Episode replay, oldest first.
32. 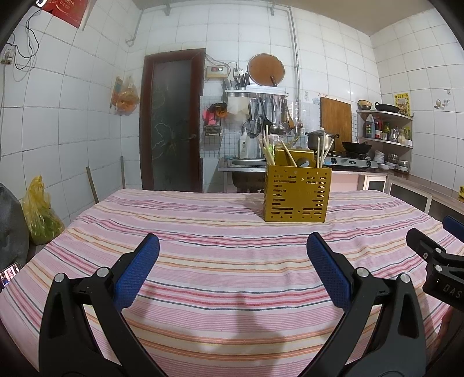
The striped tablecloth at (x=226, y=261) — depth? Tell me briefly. It's about 26 cm away.
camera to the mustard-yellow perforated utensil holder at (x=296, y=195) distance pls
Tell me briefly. It's 38 cm away.
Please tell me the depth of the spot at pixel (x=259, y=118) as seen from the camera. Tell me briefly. I'd estimate 147 cm.
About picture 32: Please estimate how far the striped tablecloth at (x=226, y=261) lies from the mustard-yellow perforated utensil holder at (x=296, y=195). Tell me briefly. The distance is about 22 cm.
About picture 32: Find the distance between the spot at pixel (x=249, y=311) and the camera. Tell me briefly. It's about 16 cm away.
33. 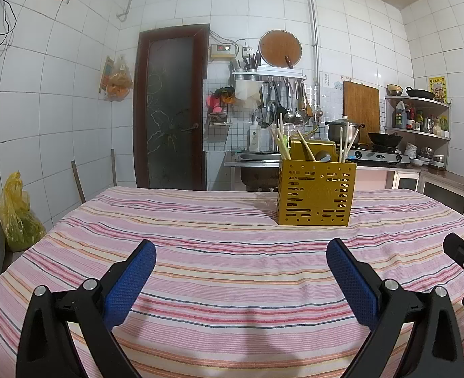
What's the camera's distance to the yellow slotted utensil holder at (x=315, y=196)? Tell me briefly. Estimated at 38 cm.
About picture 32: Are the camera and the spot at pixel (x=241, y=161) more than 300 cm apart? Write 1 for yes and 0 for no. 0
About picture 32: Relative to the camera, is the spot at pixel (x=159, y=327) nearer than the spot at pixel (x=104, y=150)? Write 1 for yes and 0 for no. 1
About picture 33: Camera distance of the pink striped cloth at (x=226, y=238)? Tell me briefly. Roughly 34 cm from the viewpoint.
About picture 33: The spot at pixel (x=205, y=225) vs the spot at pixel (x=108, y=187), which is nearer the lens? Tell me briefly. The spot at pixel (x=205, y=225) is closer.
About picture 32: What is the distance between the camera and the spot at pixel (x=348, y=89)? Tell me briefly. Around 153 cm.
